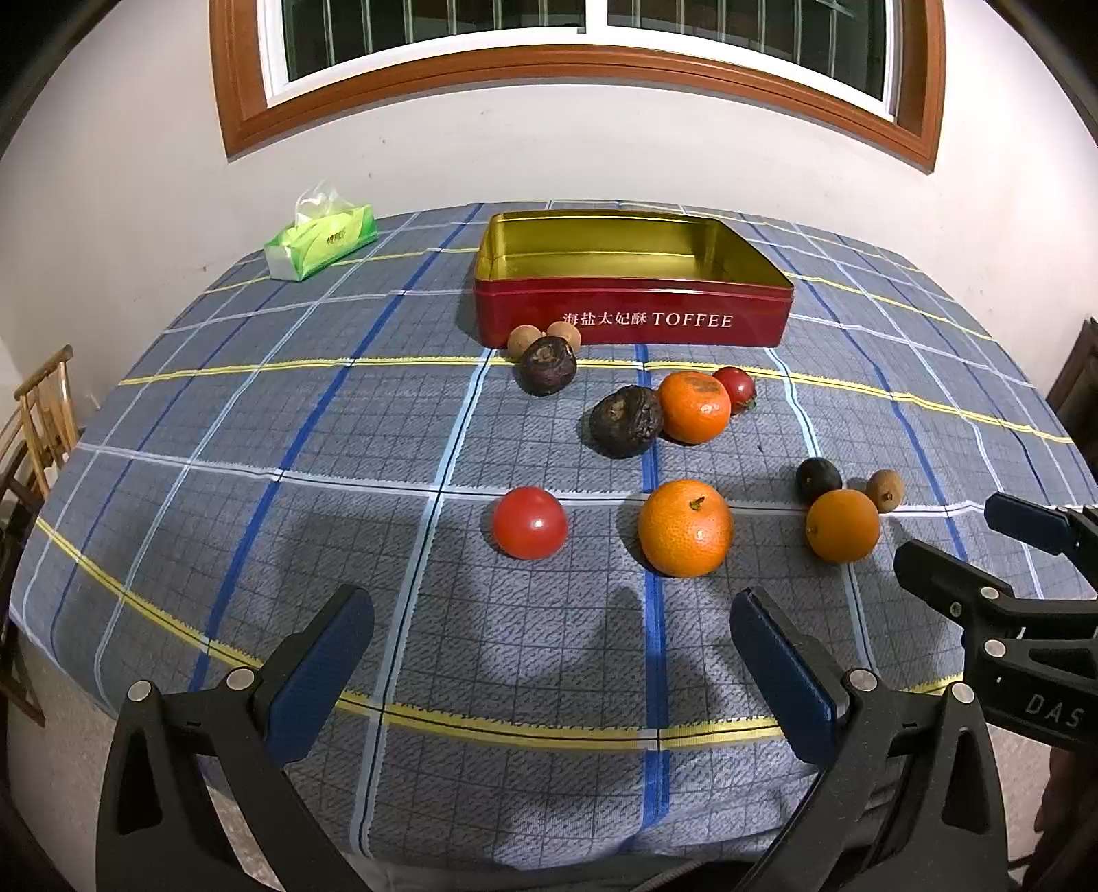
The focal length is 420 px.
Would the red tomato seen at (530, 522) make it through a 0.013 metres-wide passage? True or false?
false
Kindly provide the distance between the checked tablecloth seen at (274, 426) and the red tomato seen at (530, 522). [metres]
about 0.202 metres
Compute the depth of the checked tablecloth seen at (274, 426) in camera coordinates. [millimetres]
about 243 millimetres
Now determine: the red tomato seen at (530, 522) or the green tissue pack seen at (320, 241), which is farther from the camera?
the green tissue pack
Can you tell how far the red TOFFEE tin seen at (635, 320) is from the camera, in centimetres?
about 27.2 centimetres
